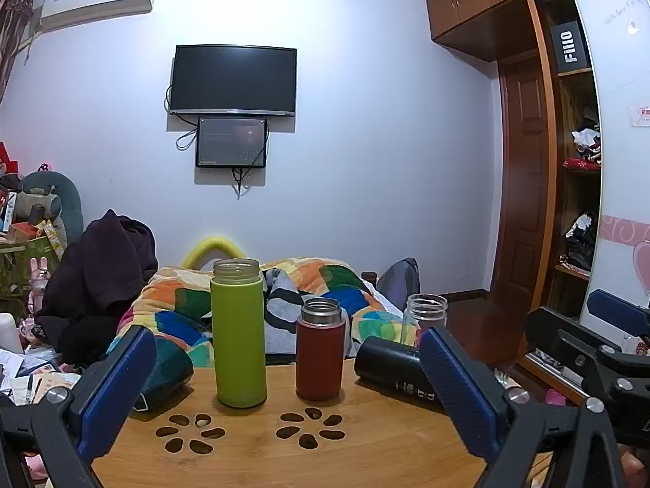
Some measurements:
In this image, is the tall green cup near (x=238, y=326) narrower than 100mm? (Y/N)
Y
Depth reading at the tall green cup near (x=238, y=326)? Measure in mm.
The scene depth at the tall green cup near (x=238, y=326) is 345mm.
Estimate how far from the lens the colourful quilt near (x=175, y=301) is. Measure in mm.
Measured from the camera, the colourful quilt near (x=175, y=301) is 882mm away.
